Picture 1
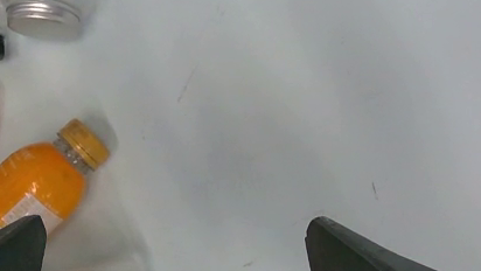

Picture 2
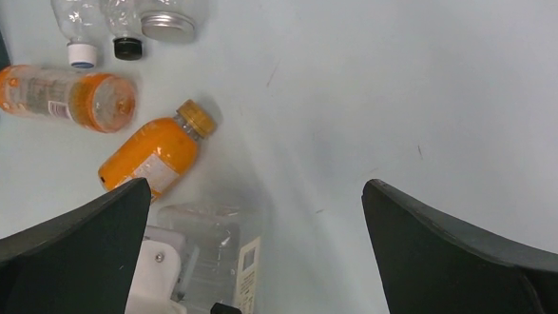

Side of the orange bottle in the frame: left.
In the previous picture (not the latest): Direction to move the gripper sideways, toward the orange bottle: left.
